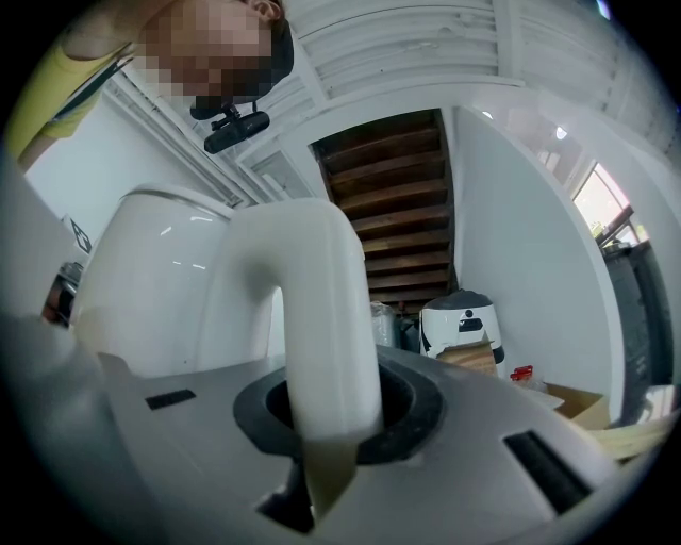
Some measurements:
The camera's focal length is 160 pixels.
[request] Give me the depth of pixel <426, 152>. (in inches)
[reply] Its depth is about 49.5 in.
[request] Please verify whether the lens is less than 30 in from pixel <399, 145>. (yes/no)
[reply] no
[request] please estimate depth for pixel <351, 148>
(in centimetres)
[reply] Depth: 134.7 cm.
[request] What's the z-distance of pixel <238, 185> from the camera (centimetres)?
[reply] Close to 167.8 cm.
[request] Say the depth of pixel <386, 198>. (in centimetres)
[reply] The depth is 154.4 cm.
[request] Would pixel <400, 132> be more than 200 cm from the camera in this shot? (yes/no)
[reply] no
